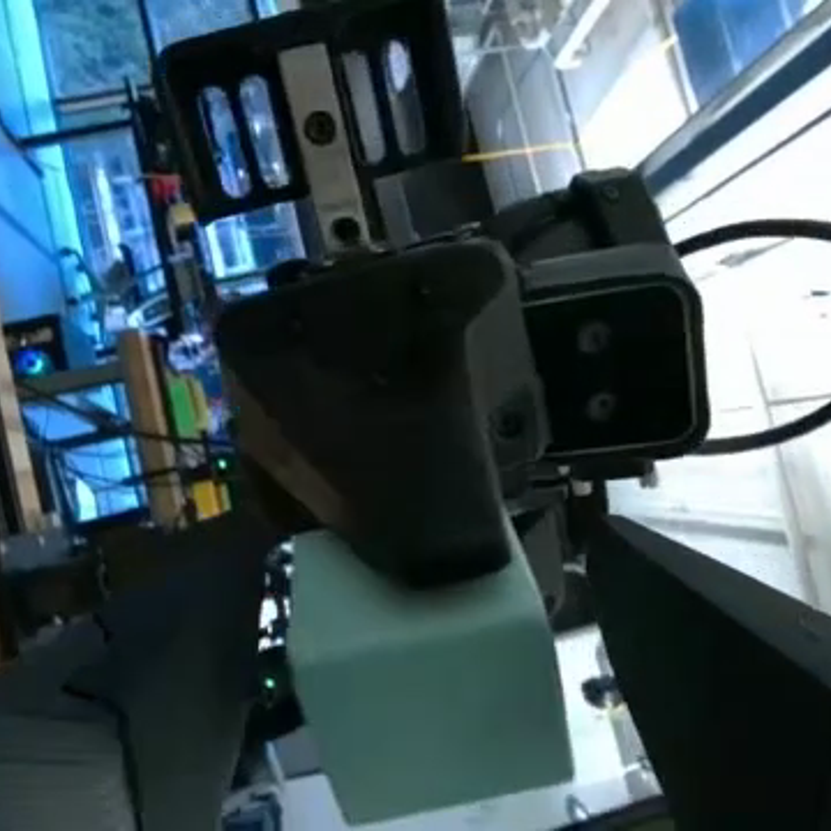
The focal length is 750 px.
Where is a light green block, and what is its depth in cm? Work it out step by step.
Location: (425, 665)
Edge pixels: (296, 687), (549, 635)
Size in pixels = √((549 − 296)² + (687 − 635)²) = 258 px
Real size ≈ 3.0 cm
Distance = focal length × real size / size in pixels = 750 × 3.0 / 258 = 8.7 cm
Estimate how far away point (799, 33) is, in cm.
215.8
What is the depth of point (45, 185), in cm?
472.0
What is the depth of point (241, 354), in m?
0.136
